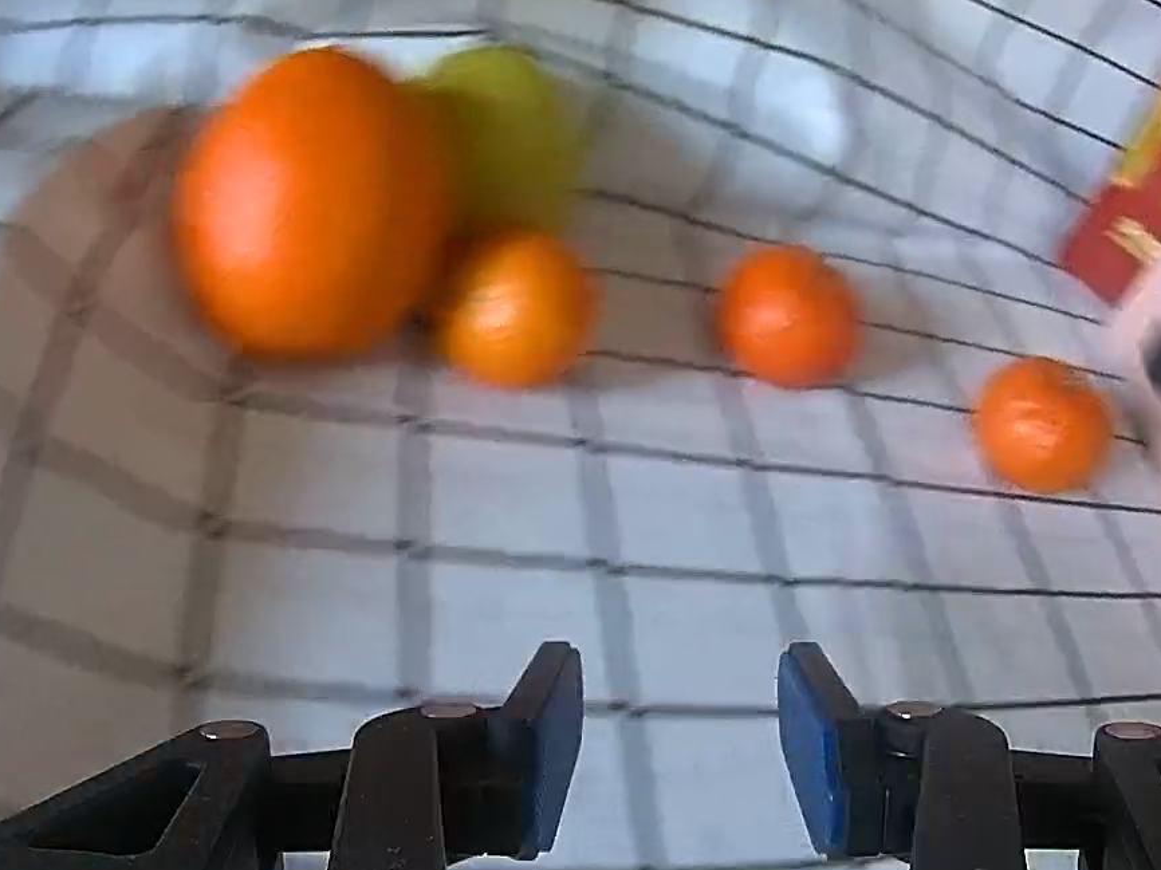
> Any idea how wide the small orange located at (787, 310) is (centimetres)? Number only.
4.4
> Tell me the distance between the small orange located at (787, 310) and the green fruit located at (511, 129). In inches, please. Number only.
3.7
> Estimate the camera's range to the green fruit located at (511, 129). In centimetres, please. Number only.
26.7
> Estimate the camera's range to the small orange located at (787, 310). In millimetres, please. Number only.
293
